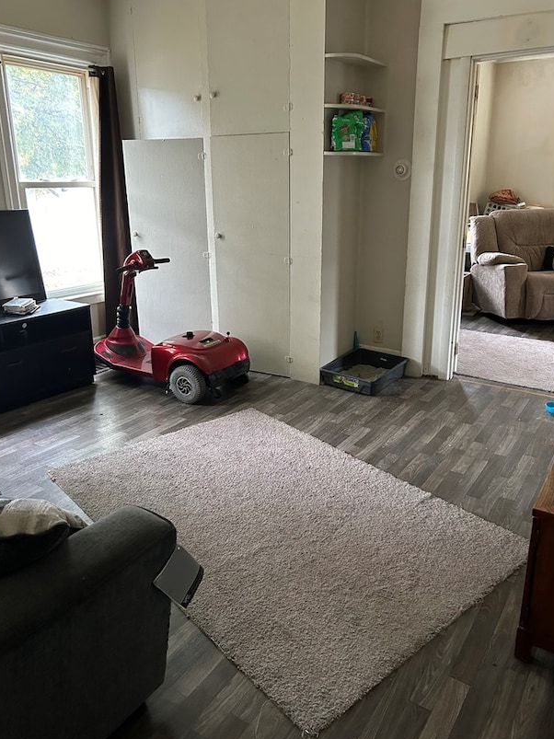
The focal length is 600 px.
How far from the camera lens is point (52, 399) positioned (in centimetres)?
409

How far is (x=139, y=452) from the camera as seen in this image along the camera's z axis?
3.30m

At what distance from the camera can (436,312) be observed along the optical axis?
426 cm

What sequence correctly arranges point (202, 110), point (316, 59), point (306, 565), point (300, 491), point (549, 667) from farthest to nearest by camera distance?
point (202, 110)
point (316, 59)
point (300, 491)
point (306, 565)
point (549, 667)

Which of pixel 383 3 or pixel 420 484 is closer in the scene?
pixel 420 484

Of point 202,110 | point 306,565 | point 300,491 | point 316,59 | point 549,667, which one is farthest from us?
point 202,110

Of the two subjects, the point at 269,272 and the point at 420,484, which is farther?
the point at 269,272

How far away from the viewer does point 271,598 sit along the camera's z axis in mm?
2181

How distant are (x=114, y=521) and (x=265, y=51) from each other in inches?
135

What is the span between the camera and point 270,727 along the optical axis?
1700 millimetres

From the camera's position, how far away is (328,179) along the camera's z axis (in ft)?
13.0

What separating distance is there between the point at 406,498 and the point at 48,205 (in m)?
3.53

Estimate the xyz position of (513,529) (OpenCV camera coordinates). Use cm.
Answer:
(101, 69, 259)

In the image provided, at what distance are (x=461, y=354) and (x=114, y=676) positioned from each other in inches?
157

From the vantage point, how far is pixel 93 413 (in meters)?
3.88

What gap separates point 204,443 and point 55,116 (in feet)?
9.54

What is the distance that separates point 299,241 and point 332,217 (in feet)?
0.91

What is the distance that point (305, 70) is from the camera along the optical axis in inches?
148

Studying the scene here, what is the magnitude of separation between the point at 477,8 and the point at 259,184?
1684 mm

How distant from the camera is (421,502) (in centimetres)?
279

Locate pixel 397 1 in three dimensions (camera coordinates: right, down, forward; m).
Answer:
(0.78, -2.40, 3.89)

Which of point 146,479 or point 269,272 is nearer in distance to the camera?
point 146,479

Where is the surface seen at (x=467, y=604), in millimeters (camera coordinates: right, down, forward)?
(677, 836, 2150)
